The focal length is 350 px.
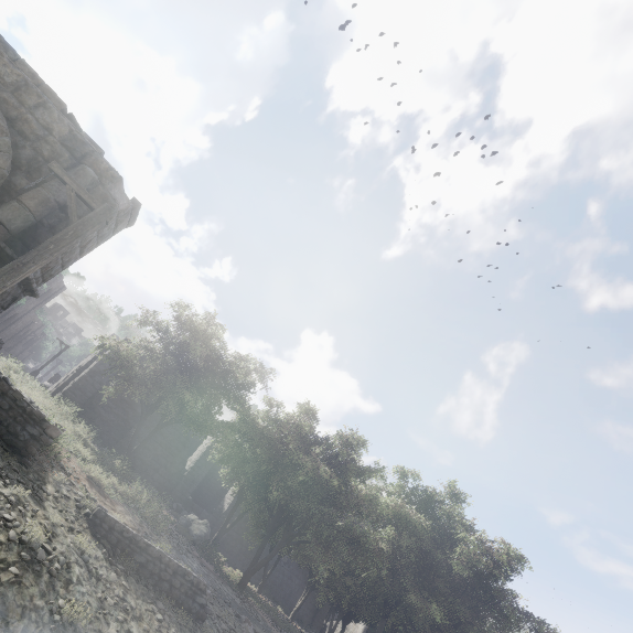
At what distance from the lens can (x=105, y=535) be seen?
8.12 meters

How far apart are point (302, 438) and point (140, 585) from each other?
360 inches

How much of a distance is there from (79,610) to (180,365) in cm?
1319

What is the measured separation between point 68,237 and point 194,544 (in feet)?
45.2

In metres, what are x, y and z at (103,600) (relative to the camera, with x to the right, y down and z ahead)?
(-4.04, 5.37, 6.46)

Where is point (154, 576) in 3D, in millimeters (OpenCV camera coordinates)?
(-3993, 6413, 8456)

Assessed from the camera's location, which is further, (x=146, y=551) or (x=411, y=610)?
(x=411, y=610)

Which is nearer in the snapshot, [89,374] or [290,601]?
[89,374]

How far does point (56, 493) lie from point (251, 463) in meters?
9.90

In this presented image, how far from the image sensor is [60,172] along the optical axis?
753 cm

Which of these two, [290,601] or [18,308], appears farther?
[18,308]

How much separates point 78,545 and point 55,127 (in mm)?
10042

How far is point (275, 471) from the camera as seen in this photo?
16016mm

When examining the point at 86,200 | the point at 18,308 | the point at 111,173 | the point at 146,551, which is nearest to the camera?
the point at 86,200

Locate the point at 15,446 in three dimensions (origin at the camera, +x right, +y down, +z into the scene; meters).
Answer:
(-6.71, 2.91, 7.69)

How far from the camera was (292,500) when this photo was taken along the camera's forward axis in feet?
48.2

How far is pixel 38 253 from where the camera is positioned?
694 cm

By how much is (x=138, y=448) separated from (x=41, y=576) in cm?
1281

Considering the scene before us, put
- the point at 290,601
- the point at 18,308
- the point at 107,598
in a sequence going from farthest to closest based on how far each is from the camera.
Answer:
the point at 18,308 → the point at 290,601 → the point at 107,598

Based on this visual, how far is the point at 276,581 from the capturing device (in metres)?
29.8

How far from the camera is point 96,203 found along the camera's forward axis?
306 inches

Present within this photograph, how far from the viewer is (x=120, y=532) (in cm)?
830

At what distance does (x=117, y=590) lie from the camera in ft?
22.9
